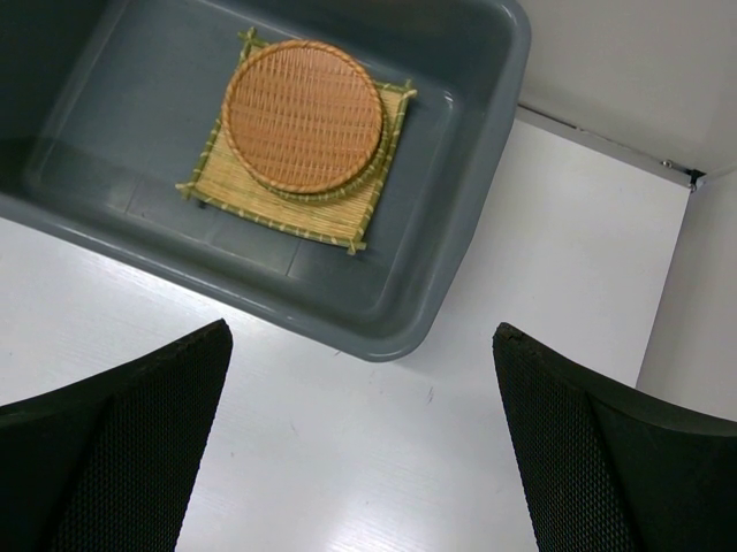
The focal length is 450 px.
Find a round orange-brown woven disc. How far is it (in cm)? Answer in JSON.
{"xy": [303, 117], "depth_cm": 52.0}
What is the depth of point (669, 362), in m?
0.535
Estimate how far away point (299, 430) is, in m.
0.510
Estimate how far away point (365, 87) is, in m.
0.519
